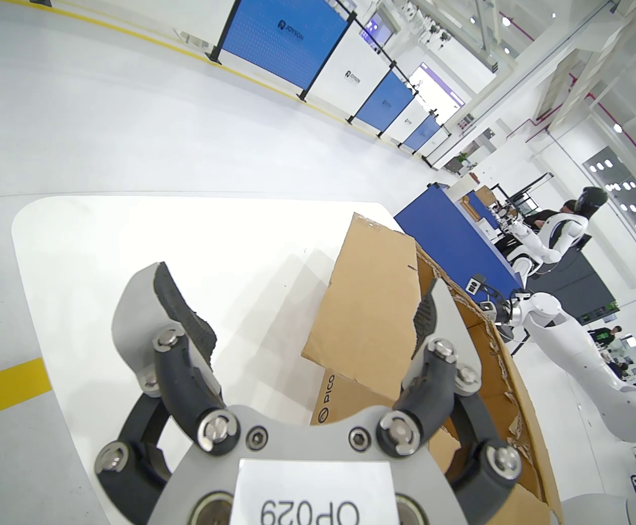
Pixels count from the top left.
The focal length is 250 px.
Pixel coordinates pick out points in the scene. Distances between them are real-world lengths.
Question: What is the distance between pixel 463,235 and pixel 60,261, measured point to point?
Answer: 1285mm

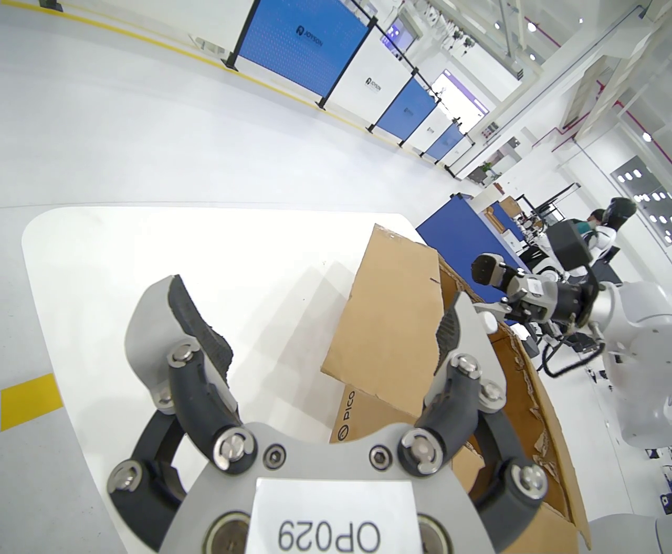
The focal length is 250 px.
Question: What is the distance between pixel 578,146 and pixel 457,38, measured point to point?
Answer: 3552mm

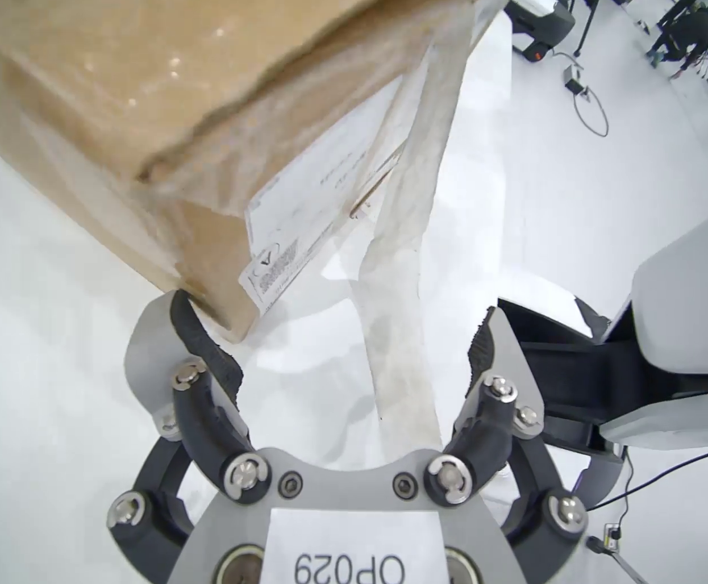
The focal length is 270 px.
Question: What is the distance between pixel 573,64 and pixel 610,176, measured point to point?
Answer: 1233mm

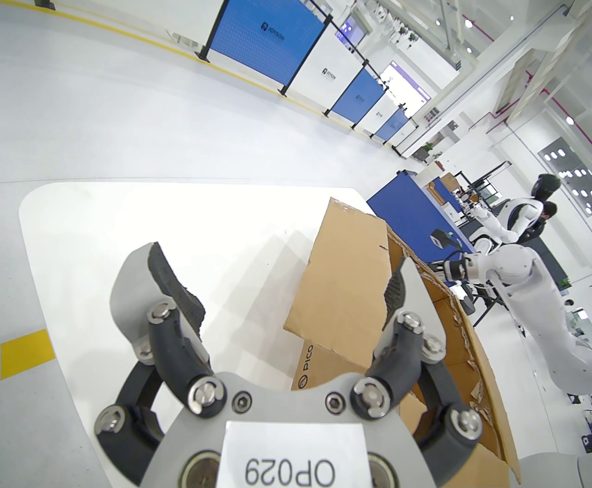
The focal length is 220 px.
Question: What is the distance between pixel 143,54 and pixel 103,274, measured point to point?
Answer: 2395mm

